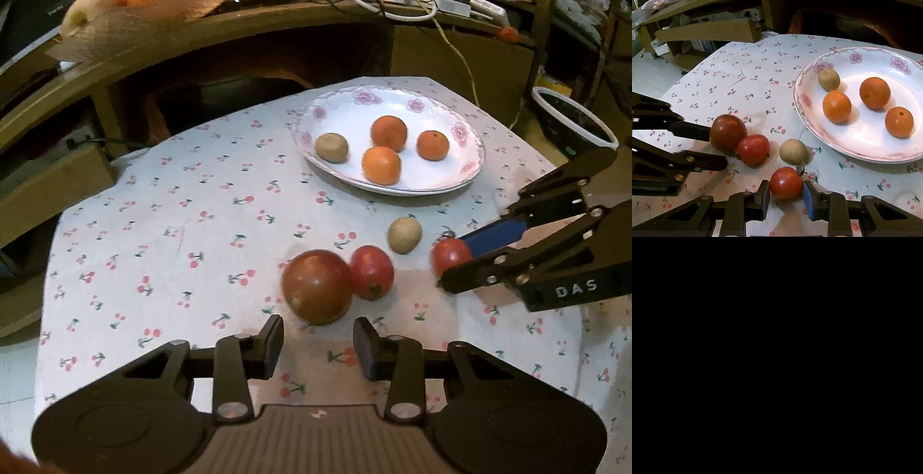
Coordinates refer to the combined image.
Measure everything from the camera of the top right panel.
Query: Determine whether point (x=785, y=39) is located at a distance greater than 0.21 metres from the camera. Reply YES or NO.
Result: YES.
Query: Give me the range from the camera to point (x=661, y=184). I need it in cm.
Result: Depth: 11.3 centimetres.
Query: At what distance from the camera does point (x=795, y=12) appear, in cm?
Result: Depth: 38.5 centimetres.
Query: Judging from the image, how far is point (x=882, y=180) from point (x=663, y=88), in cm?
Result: roughly 111.7 centimetres
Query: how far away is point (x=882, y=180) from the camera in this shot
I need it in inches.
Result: 5.7 inches or so.
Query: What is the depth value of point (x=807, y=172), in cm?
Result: 16.9 centimetres or so.
